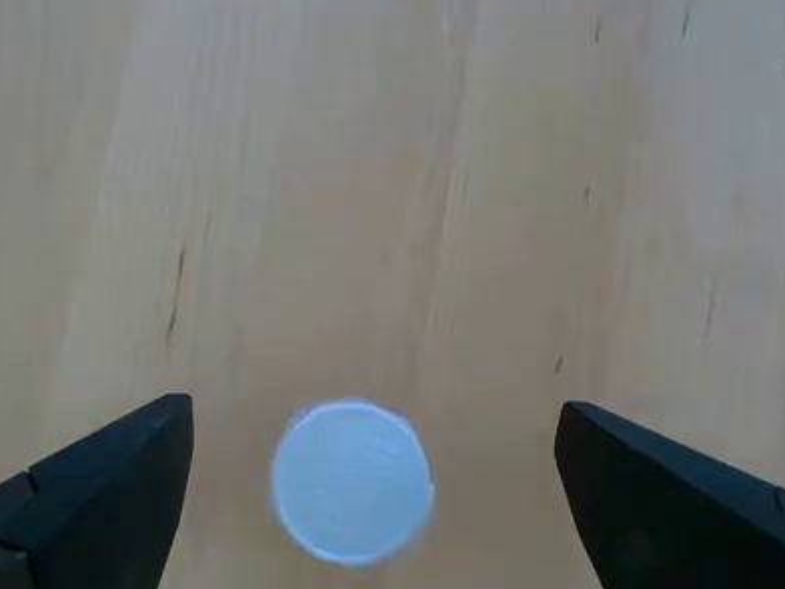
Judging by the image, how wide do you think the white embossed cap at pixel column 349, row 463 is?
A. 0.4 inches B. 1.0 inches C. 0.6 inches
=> B.
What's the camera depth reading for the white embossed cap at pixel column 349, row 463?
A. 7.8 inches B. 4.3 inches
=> B.
